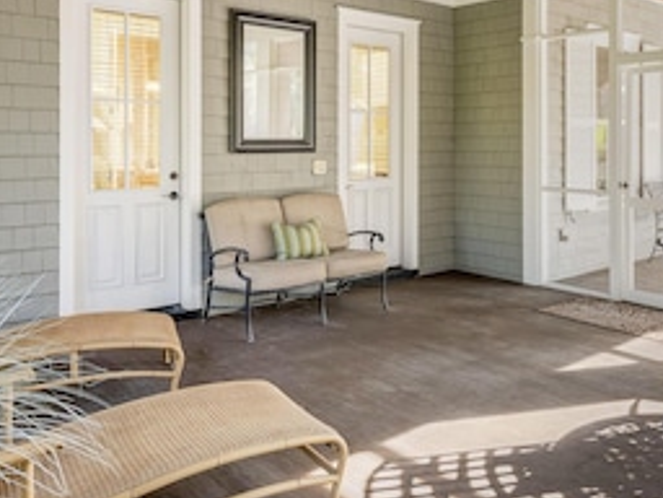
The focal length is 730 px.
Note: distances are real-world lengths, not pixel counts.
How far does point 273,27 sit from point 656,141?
339 cm

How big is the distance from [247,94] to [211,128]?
1.44 feet

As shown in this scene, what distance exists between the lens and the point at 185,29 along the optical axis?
19.0ft

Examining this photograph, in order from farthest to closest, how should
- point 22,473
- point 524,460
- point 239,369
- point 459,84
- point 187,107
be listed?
point 459,84
point 187,107
point 239,369
point 524,460
point 22,473

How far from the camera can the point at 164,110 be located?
590 cm

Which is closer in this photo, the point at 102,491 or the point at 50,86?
the point at 102,491

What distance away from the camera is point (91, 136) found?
5573 millimetres

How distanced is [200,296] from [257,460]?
2862 millimetres

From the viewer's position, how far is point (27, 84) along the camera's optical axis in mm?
5131

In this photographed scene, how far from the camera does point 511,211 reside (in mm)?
7002

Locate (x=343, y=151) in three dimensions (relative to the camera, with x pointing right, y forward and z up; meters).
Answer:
(0.14, 6.80, 0.93)

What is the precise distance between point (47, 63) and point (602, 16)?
4.71 meters

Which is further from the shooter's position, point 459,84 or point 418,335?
point 459,84

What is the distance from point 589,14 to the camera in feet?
21.0

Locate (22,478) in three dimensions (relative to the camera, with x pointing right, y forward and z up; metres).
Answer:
(-0.90, 2.44, -0.67)

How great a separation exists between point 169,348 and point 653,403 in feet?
8.52

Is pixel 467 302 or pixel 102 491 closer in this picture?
pixel 102 491

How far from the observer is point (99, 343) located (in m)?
4.09

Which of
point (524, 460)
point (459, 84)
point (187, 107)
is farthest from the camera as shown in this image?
point (459, 84)

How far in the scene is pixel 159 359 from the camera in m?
4.96

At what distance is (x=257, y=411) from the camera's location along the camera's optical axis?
300 centimetres

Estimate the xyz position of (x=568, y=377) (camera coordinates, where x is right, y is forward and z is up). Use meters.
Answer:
(1.41, 4.21, -0.74)

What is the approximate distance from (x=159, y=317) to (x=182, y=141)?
6.17 feet
